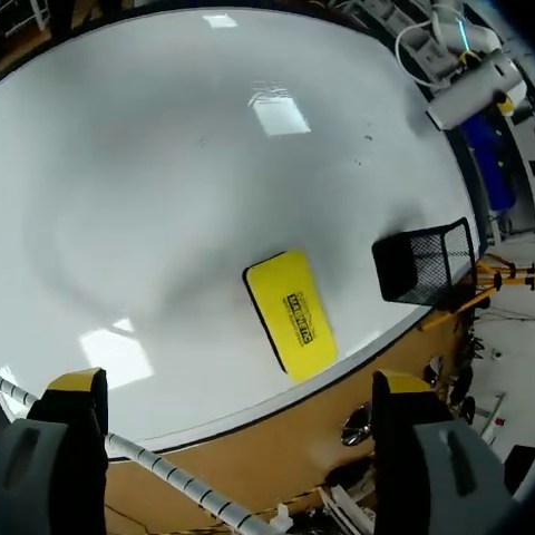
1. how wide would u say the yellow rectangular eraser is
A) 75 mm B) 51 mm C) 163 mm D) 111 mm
B)
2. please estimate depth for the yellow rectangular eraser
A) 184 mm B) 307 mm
A)
